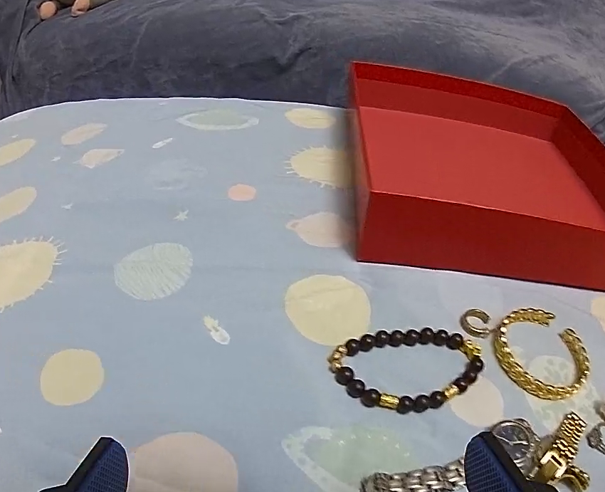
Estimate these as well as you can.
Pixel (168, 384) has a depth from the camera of 7 inches.
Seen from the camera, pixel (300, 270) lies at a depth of 10 inches.
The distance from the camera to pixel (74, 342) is 8 inches.
